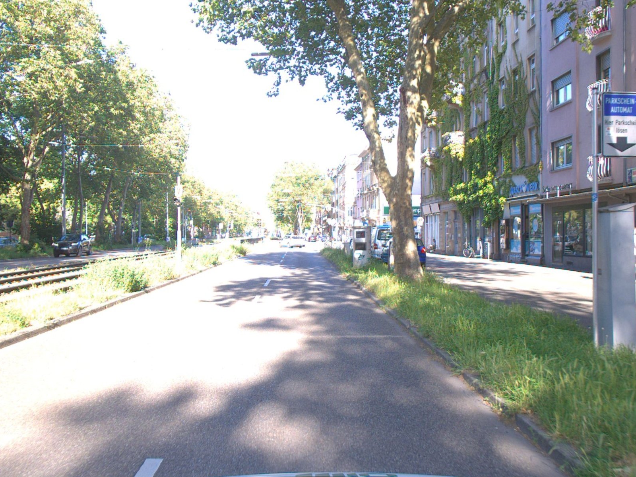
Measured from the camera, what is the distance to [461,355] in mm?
7141

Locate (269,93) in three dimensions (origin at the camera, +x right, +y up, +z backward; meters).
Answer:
(-1.74, 4.96, -23.01)

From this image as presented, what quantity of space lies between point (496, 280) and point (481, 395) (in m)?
17.0

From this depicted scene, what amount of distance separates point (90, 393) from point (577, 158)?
26.4 m

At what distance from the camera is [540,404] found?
5462 millimetres

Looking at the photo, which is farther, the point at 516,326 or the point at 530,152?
the point at 530,152

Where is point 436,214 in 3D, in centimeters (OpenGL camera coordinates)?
(1035, 197, -5609)

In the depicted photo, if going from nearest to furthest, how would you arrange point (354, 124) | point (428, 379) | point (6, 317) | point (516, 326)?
point (428, 379) → point (516, 326) → point (6, 317) → point (354, 124)

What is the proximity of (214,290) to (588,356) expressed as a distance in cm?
1251

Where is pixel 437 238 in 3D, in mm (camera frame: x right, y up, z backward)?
(10394, 2, -56057)

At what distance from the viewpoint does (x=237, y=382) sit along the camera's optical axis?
6936 mm

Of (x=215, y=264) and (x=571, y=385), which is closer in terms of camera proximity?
(x=571, y=385)

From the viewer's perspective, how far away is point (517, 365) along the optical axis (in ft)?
19.5

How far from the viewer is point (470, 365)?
722 cm

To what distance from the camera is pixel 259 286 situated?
19844 millimetres

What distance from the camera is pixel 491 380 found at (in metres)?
6.61

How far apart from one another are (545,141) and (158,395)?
97.1ft

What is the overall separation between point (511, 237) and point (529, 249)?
6.67ft

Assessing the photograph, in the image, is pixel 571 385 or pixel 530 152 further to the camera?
pixel 530 152

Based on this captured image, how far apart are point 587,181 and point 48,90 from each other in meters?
28.5

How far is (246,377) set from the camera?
23.4 feet

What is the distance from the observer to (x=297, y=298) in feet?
52.4

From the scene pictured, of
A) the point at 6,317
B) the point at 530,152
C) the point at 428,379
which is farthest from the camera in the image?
the point at 530,152
